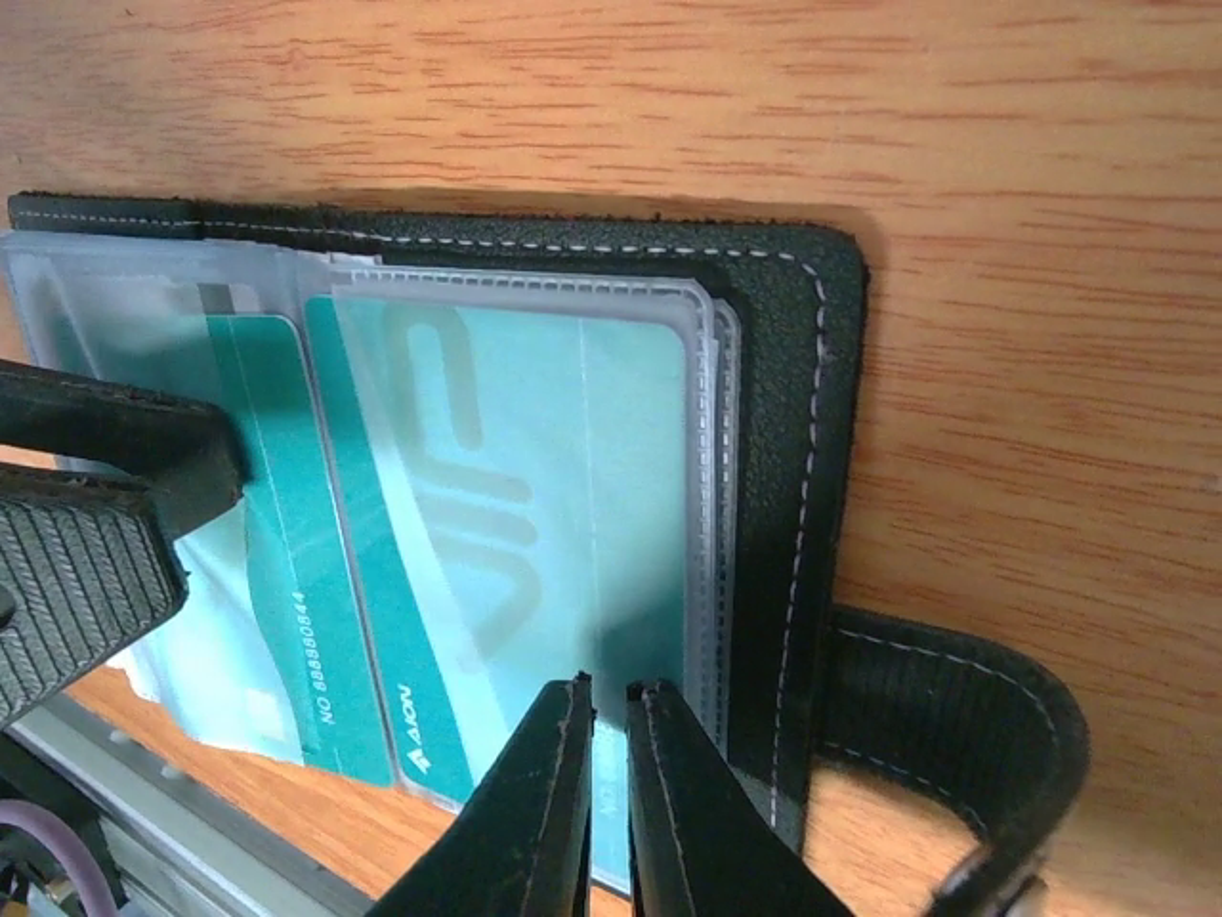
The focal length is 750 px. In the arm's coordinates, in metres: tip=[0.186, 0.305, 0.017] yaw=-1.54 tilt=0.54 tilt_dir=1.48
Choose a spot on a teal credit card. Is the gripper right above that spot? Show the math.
Teal credit card: pixel (510, 440)
Spot straight below the gripper: (617, 710)
Error right in the image ≈ -0.014 m
Error up in the image ≈ 0.035 m
Image right, in the arm's axes = (cos(yaw), sin(yaw)) = (cos(-1.54), sin(-1.54)) = (0.031, -1.000)
Image up, in the arm's axes = (-sin(yaw), cos(yaw)) = (1.000, 0.031)
Move = error right × image right + error up × image up = -0.014 × (0.031, -1.000) + 0.035 × (1.000, 0.031) = (0.035, 0.015) m
New position = tip + move = (0.186, 0.305) + (0.035, 0.015) = (0.221, 0.320) m
Length of the move = √(0.035² + 0.015²) = 0.038 m
Lined up (within 0.02 m)? 0.038 ≥ 0.02, so no
